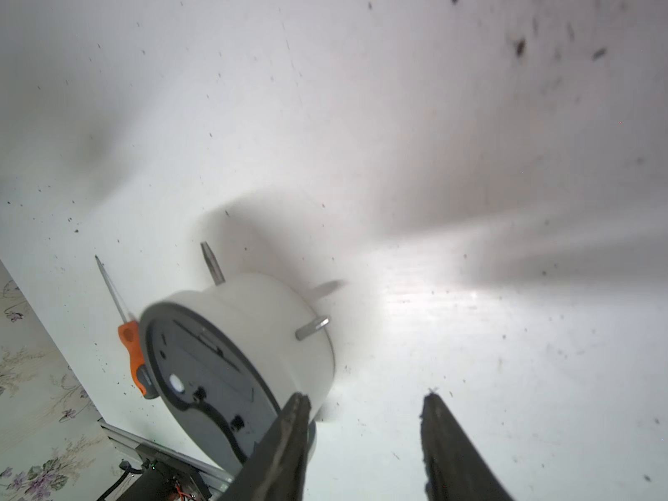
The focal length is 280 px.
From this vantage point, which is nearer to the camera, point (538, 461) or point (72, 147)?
point (538, 461)

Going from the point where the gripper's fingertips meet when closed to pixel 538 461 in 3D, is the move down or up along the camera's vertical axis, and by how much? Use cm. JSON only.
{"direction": "down", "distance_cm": 4.6}

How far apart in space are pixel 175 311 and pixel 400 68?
14.5cm

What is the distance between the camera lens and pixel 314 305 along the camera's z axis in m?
0.171

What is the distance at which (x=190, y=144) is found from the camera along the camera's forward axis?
0.174 metres

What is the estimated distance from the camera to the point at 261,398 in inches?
5.36

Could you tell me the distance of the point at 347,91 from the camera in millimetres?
114

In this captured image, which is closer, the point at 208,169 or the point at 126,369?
the point at 208,169

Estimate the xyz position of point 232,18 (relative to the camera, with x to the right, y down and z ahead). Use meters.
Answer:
(-0.045, -0.097, 0.130)

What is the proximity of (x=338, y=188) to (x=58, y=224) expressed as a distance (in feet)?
1.220

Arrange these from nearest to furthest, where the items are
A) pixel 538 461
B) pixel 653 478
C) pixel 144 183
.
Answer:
1. pixel 653 478
2. pixel 538 461
3. pixel 144 183

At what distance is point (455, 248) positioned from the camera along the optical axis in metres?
0.114

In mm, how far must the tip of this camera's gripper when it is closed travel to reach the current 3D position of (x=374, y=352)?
67

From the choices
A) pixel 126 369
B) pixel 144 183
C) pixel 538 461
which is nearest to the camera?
pixel 538 461

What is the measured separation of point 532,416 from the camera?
0.123 metres

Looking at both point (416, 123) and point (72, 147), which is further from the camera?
point (72, 147)

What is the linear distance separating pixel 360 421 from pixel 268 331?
0.097 meters

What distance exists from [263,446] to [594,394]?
12.8 cm

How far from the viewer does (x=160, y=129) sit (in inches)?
7.26

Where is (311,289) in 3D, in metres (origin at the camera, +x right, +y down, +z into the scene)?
(-0.012, 0.021, 0.167)

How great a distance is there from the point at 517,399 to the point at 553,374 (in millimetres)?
22

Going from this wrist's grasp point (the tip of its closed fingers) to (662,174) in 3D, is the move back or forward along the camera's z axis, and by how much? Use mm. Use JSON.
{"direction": "back", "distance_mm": 21}

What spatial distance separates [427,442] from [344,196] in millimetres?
95

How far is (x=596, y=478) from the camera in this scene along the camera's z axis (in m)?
0.117

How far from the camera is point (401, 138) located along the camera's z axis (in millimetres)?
109

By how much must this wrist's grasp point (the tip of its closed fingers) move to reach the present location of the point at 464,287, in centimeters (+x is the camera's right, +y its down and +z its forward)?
(4.8, -3.5, 2.3)

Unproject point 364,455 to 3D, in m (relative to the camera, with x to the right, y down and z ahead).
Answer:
(0.023, 0.138, 0.202)
